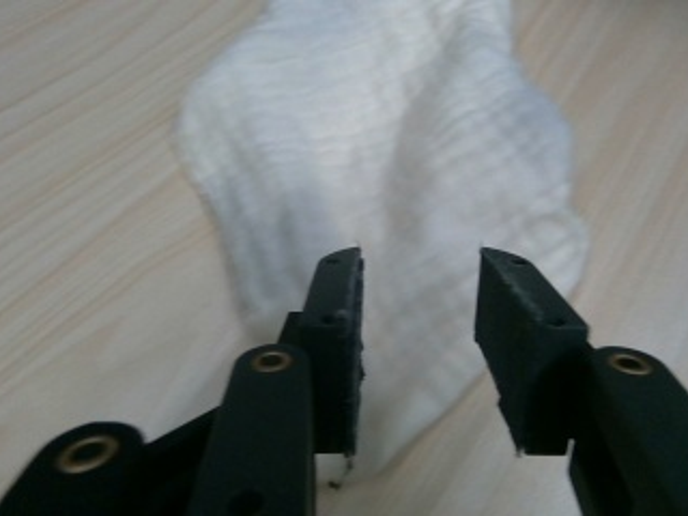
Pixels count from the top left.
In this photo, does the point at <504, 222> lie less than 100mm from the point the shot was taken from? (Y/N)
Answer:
N.
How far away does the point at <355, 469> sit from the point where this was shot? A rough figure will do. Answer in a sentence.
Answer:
I'd say 133mm.
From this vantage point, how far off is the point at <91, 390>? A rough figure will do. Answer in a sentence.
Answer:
I'd estimate 146mm.
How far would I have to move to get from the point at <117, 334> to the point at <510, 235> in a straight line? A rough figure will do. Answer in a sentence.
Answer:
I'd say 138mm.
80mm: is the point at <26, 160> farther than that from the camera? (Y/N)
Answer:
Y.
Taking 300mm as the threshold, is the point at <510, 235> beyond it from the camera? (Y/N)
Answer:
N.
